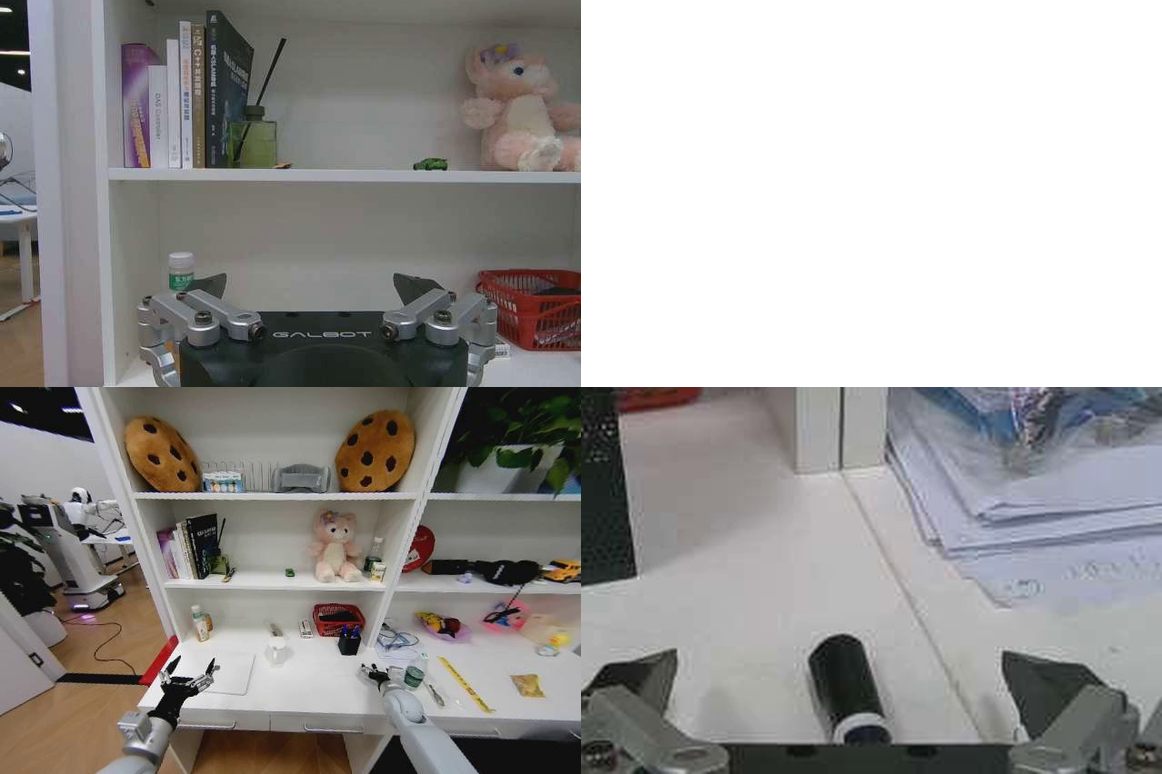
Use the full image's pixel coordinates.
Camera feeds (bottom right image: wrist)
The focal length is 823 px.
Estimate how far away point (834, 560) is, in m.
0.294
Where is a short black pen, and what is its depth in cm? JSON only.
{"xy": [847, 699], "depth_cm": 21.3}
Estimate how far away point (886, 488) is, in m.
0.334
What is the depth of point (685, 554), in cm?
29.7
